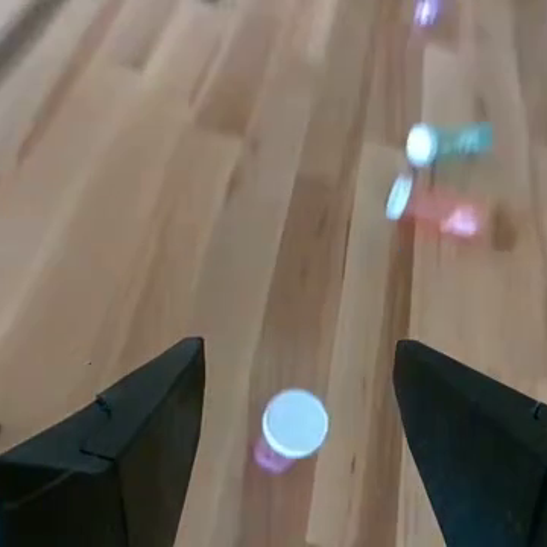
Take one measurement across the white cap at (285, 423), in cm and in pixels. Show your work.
Actual size ≈ 2.6 cm
Edges: (263, 423), (327, 423)
Apparent size = 327 - 263 = 64 px
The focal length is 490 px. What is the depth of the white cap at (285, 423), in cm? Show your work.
Distance from the camera = focal length · actual size / apparent size = 490 · 2.6 / 64 = 19.9 cm
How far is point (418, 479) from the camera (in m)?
0.26
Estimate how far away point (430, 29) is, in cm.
45.9
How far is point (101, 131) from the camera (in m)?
0.35
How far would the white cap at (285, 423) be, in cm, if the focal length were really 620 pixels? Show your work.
Distance from the camera = focal length · actual size / apparent size = 620 · 2.6 / 64 = 25.2 cm
